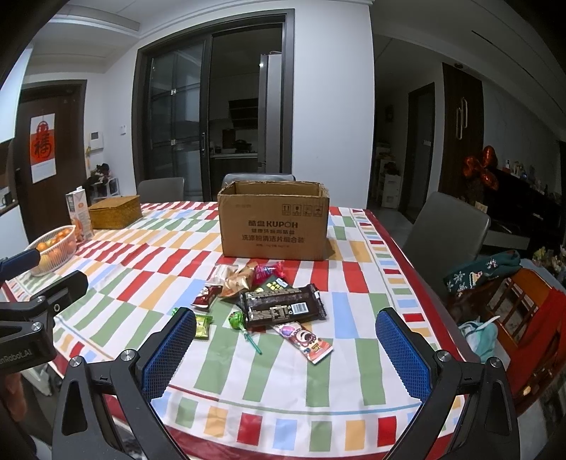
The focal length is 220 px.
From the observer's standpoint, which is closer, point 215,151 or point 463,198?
point 463,198

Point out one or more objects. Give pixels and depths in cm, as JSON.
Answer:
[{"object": "dark chocolate bar", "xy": [283, 306], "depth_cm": 31.6}, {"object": "pink-printed packet", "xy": [306, 340], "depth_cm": 27.7}, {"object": "worktop", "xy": [354, 219], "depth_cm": 74.5}, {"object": "open cardboard box", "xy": [274, 226], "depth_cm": 45.1}]

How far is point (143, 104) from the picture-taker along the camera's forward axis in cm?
147.2

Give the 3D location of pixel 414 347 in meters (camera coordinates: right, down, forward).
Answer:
(0.051, 0.041, 0.069)

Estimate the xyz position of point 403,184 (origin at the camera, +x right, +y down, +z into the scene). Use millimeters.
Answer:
(1965, -992, 3190)

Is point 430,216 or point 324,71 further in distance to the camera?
point 324,71

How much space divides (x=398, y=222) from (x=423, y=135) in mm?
1399

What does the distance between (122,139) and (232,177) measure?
166.2cm

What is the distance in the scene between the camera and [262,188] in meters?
0.56

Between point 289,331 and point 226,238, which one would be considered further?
point 226,238

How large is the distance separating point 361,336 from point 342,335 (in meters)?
0.03

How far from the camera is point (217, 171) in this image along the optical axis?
11.716ft

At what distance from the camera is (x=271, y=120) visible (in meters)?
1.57

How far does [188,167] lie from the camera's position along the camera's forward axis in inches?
69.42

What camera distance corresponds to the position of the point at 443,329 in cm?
28.0

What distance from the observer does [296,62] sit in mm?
1175

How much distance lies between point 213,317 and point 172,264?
0.688ft

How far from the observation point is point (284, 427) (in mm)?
171
